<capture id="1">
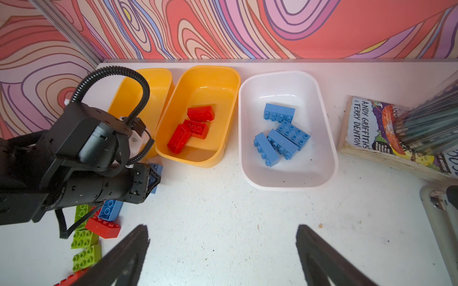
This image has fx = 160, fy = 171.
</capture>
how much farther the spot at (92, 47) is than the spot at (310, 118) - 28 cm.
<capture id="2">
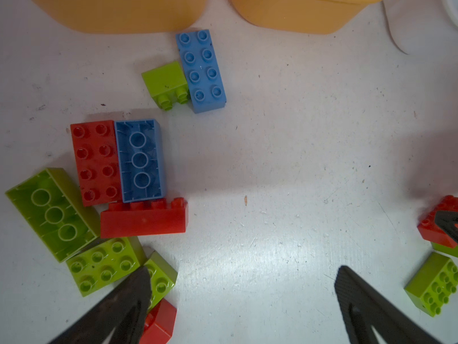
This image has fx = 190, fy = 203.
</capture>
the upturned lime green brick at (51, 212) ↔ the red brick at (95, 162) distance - 5 cm.
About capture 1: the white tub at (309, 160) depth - 33 cm.
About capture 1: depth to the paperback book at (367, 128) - 31 cm.
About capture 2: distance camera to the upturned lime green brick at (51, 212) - 16 cm.
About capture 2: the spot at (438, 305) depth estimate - 21 cm.
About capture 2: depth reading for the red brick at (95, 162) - 17 cm.
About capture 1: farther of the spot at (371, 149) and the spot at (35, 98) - The spot at (35, 98).
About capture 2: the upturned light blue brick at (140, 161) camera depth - 18 cm.
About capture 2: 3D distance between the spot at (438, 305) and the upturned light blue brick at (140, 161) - 37 cm.
